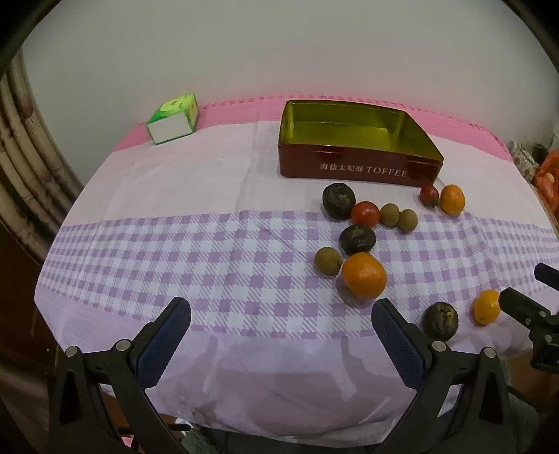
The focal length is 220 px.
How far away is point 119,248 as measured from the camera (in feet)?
0.750

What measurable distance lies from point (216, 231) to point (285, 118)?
200 millimetres

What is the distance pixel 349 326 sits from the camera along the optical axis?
16.6 cm

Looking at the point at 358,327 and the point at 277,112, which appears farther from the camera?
the point at 277,112

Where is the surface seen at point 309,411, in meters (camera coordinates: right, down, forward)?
(0.023, 0.138, 0.127)

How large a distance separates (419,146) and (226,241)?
1.089 feet

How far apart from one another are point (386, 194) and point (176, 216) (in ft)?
0.884

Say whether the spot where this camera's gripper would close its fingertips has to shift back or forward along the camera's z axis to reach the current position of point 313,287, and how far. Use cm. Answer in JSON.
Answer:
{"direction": "forward", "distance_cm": 5.8}

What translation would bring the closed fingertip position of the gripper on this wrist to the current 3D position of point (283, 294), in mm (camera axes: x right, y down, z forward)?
(3, 17, 56)

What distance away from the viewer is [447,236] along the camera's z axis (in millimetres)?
206

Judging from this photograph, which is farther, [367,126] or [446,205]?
[367,126]

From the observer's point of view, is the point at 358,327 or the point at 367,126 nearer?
the point at 358,327

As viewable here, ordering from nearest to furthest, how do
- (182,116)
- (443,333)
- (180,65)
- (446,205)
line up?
(443,333)
(446,205)
(182,116)
(180,65)

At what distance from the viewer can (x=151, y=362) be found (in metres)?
0.062

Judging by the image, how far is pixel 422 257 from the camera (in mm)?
195

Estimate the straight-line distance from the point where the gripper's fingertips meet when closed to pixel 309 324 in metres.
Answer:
0.061

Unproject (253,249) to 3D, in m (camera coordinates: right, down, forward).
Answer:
(-0.027, 0.013, 0.215)

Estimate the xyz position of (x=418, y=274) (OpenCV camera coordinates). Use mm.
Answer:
(140, 39, 185)

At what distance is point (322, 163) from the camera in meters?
0.250

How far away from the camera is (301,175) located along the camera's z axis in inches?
10.60

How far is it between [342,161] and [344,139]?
0.119 metres

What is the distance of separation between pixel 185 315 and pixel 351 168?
24.2 cm

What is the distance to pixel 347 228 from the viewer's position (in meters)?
0.204

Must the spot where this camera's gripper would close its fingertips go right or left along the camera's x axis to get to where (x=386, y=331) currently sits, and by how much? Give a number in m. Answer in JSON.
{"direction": "right", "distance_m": 0.050}

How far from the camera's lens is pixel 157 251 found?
0.730 feet

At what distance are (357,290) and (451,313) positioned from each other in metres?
0.095

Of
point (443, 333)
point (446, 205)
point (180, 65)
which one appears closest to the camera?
point (443, 333)
